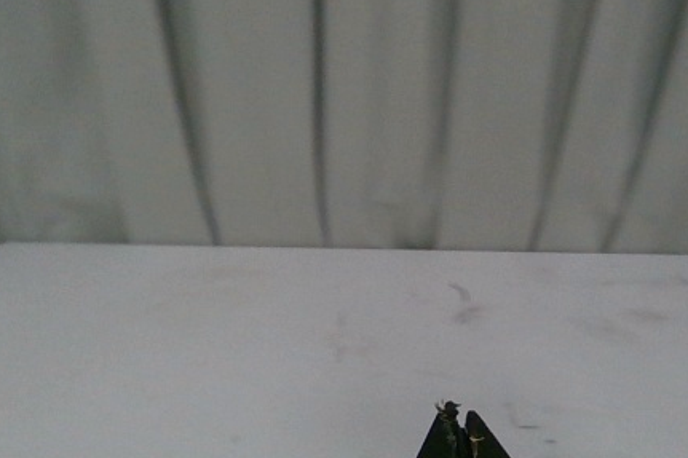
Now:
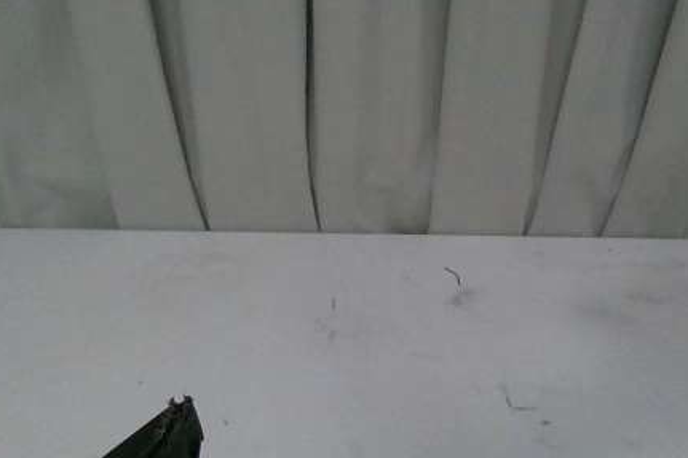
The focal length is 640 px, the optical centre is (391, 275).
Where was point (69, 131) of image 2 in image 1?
[82, 147]
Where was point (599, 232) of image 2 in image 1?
[605, 248]
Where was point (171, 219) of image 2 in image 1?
[182, 234]
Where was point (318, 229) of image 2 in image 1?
[327, 244]
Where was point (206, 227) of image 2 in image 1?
[216, 242]
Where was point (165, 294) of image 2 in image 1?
[176, 309]
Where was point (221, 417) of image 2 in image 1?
[231, 434]
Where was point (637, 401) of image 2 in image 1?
[641, 420]
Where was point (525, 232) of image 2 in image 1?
[532, 248]
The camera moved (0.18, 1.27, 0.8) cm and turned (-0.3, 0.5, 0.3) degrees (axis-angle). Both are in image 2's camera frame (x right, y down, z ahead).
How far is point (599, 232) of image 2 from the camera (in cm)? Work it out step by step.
In image 1: (605, 248)
Lens distortion: small
Without the rotation = (605, 248) rotated by (0.3, -0.5, -0.3) degrees = (599, 244)
Shift in y = 244 − 232 = 12 px
Pixels from centre = 244 − 275 = -31 px
Depth = (focal length × move down − pixels from centre × move ahead) / shift = (640 × 1.27 − (-31) × 0.8) / 12 = (812.8 − (-24.8)) / 12 = 837.6 / 12 = 69.8 cm
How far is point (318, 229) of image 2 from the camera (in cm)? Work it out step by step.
In image 1: (327, 244)
Lens distortion: small
Without the rotation = (327, 244) rotated by (0.3, -0.5, -0.3) degrees = (321, 241)
Shift in y = 241 − 229 = 12 px
Pixels from centre = 241 − 275 = -34 px
Depth = (focal length × move down − pixels from centre × move ahead) / shift = (640 × 1.27 − (-34) × 0.8) / 12 = (812.8 − (-27.2)) / 12 = 840 / 12 = 70.0 cm
